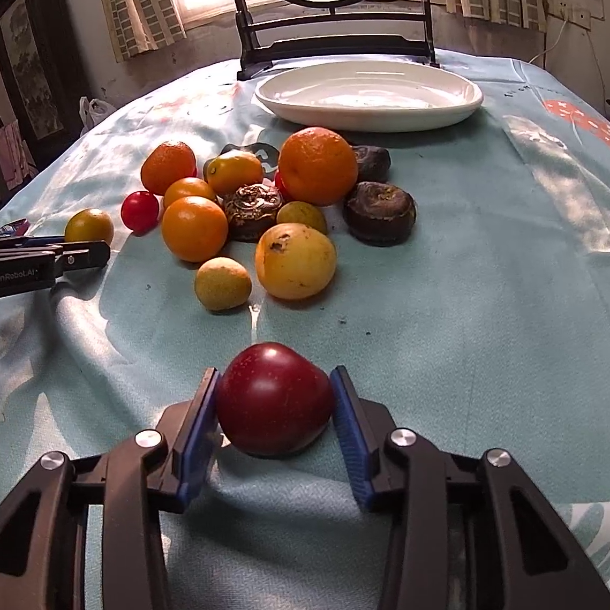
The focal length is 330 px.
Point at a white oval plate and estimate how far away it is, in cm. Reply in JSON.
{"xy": [369, 111], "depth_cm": 22.3}
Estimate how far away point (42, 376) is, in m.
0.15
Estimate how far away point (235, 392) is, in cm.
9.9
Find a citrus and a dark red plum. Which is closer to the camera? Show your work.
Citrus: at (89, 226), depth ≈ 20.7 cm
Dark red plum: at (275, 399), depth ≈ 9.5 cm
Compare the depths: 9.5 < 20.7
Closer: dark red plum
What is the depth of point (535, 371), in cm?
10.3
